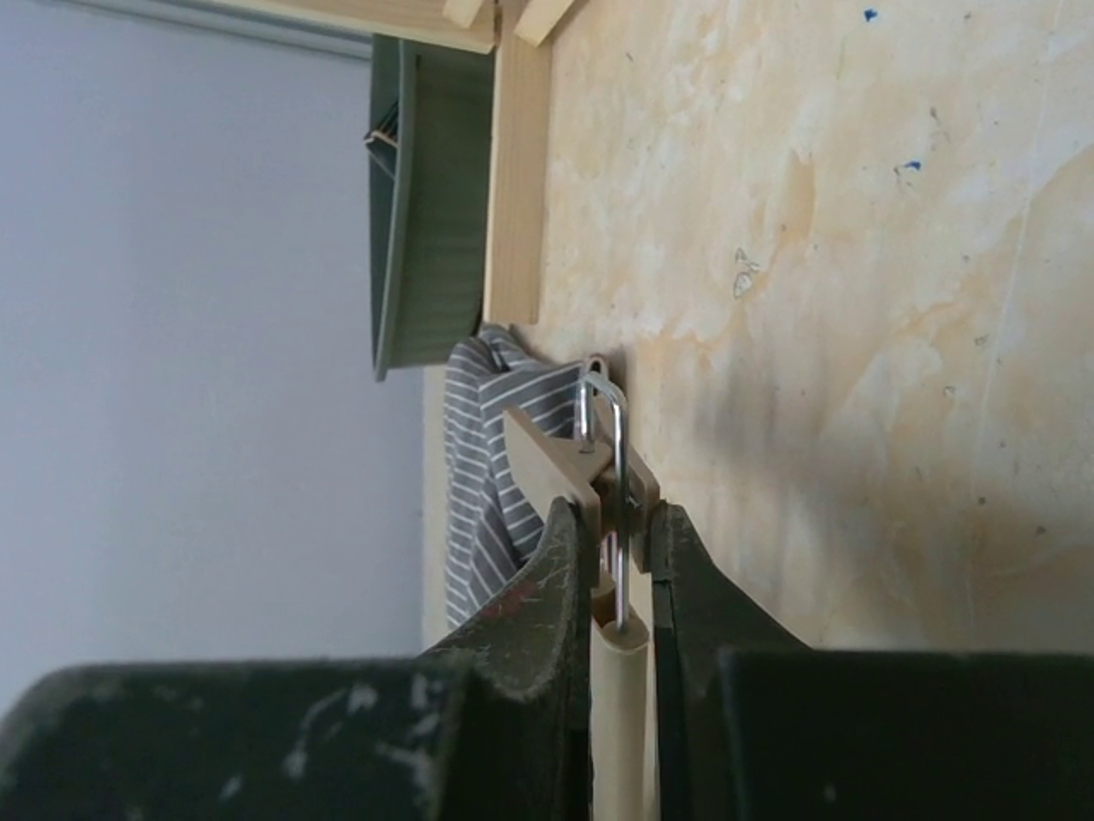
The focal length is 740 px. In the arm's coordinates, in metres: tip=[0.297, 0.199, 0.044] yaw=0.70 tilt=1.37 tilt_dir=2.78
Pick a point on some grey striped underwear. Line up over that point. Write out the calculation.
Grey striped underwear: at (499, 380)
Spot straight below the gripper: (784, 518)
Offset right in the picture ≈ -0.171 m
Offset up in the picture ≈ 0.061 m
Picture right, in the arm's axes = (cos(yaw), sin(yaw)) = (cos(0.70), sin(0.70)) = (0.765, 0.644)
Picture up, in the arm's axes = (-sin(yaw), cos(yaw)) = (-0.644, 0.765)
Move = offset right * picture right + offset up * picture up = -0.171 * (0.765, 0.644) + 0.061 * (-0.644, 0.765) = (-0.170, -0.063) m
Target = tip + move = (0.297, 0.199) + (-0.170, -0.063) = (0.127, 0.136) m
Distance to move = sqrt((-0.170)^2 + (-0.063)^2) = 0.181 m
Lined up before the move (within 0.02 m)? 0.181 >= 0.02, so no
